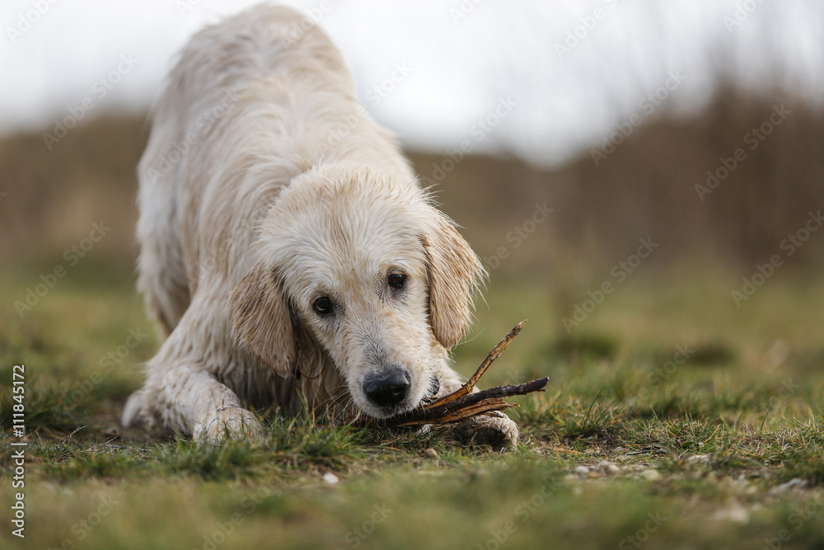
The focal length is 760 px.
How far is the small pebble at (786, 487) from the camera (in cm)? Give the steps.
Endpoints: (769, 491), (807, 481)
True size: about 14.3 cm
Apparent size = sqrt((807 - 769)^2 + (491 - 481)^2) = 39 px
Distance = focal length * true size / apparent size = 760 * 14.3 / 39 = 278.7 cm
